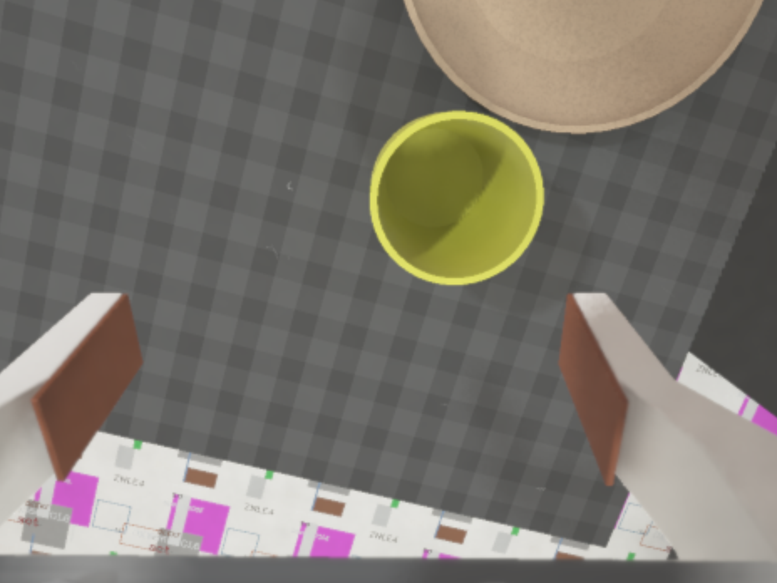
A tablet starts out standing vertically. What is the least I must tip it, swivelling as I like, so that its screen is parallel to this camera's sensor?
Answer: 73°
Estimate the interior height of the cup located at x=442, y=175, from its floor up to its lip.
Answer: 7cm
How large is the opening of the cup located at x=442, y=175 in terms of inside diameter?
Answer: 5cm
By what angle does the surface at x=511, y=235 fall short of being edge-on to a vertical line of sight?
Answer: 1°
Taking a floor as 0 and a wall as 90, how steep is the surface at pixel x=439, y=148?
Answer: 0°
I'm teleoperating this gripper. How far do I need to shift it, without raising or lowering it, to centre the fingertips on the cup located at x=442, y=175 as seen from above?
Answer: 4cm
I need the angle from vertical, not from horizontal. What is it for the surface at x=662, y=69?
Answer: 61°
